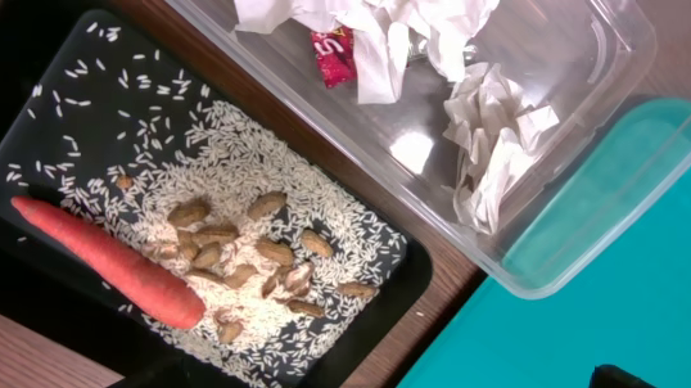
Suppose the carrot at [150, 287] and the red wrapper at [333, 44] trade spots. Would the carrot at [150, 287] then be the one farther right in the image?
yes
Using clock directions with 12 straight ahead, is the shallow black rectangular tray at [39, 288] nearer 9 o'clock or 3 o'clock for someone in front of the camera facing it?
3 o'clock
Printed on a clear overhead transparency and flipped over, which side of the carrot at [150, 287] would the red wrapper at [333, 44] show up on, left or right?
left
